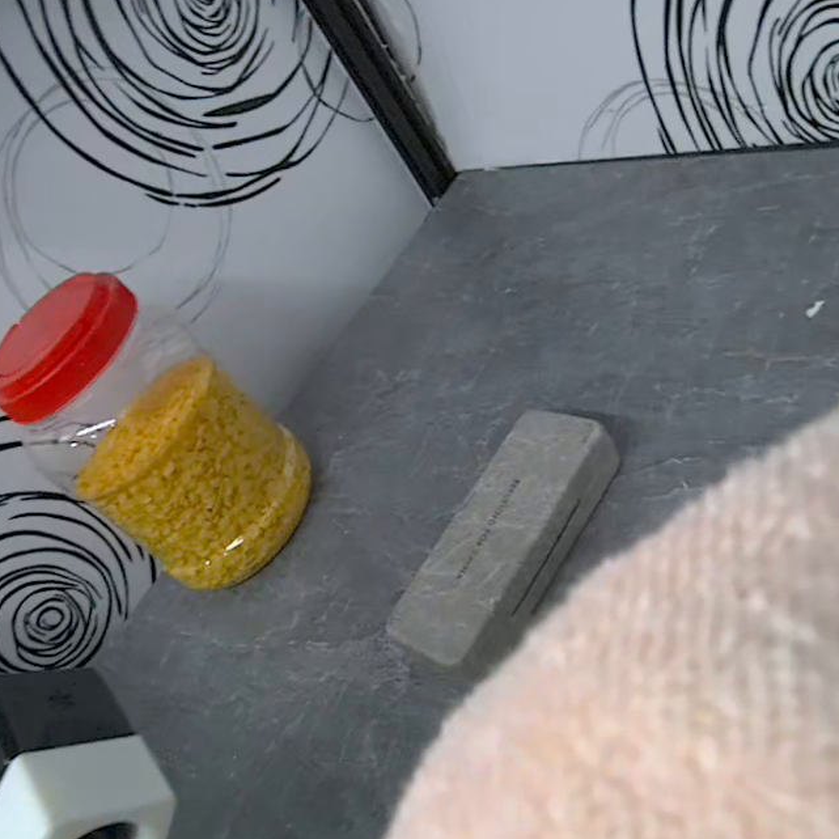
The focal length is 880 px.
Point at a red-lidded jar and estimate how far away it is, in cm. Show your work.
Location: (153, 437)
Endpoints: (88, 503), (215, 360)
Size in pixels = √((215 − 88)² + (503 − 360)²) = 191 px
True size ≈ 12.3 cm
Depth = focal length × true size / size in pixels = 880 × 12.3 / 191 = 56.7 cm
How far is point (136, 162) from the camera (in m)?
0.721
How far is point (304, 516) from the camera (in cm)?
66.8
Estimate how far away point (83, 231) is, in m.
0.704
